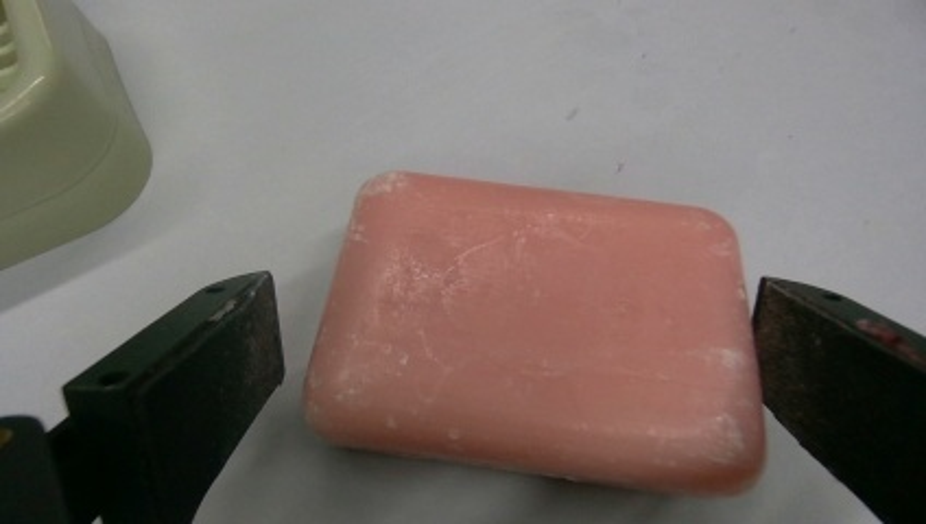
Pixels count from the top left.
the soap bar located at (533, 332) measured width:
6.9cm.
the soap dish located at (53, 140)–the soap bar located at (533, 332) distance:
10.9cm.
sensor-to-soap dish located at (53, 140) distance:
10.1cm.
